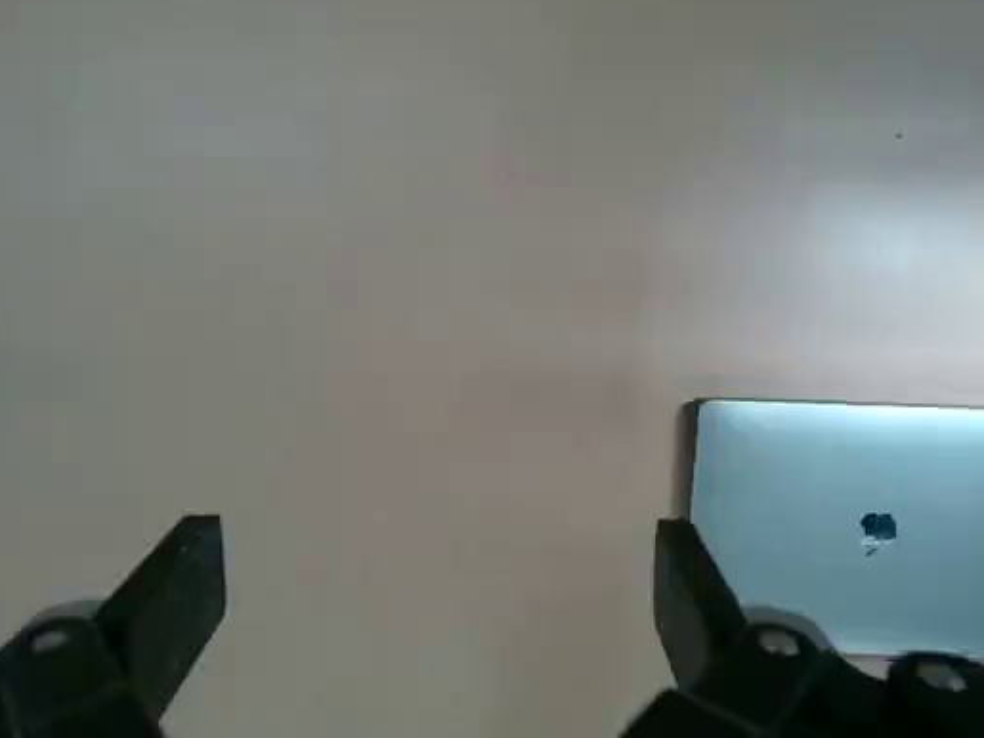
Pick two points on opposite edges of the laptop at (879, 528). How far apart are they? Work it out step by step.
True span ~ 20.8 cm
Edges: (874, 654), (885, 406)
Span in pixels = sqrt((885 - 874)**2 + (654 - 406)**2) = 248 px
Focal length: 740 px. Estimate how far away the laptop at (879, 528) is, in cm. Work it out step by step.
Distance from the camera = focal length * true span / span in pixels = 740 * 20.8 / 248 = 62.1 cm
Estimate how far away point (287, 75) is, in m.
0.57
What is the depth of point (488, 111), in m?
0.57
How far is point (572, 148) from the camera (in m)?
0.57
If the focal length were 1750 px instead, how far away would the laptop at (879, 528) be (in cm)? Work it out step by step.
Distance from the camera = focal length * true span / span in pixels = 1750 * 20.8 / 248 = 146.8 cm
